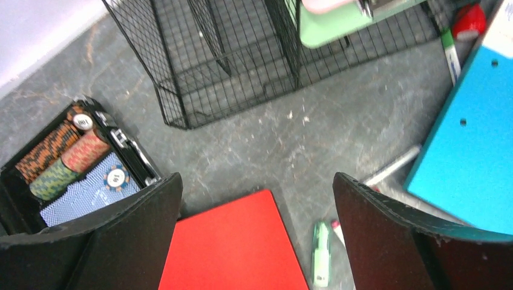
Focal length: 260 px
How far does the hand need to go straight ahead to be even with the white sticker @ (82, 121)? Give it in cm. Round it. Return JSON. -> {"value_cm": 22}
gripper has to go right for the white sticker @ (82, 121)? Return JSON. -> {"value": false}
